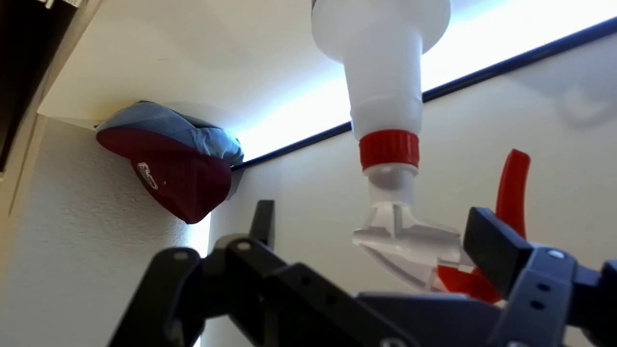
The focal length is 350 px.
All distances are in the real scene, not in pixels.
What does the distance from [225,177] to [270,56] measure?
310mm

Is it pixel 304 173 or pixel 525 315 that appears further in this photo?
pixel 304 173

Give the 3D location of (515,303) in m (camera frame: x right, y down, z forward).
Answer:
(0.050, 0.031, 0.086)

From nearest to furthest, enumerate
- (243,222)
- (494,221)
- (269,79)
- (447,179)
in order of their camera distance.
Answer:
(494,221) → (447,179) → (269,79) → (243,222)

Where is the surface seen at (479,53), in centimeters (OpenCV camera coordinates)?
(21.8, -15.6, 45.4)

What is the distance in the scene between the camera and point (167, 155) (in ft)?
2.15

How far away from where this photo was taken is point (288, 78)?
561 mm

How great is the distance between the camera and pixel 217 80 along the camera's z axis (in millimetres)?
563

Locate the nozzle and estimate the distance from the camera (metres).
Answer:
[407, 244], 0.186 metres

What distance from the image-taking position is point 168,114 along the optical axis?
2.103ft

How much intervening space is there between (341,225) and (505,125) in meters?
0.27

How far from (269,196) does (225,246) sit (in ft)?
1.98

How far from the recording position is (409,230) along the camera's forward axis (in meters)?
0.19

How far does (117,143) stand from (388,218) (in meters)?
0.60

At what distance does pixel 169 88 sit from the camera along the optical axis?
586 mm

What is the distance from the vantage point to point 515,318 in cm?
7.9

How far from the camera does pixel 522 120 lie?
418 mm

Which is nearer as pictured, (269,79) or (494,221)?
(494,221)
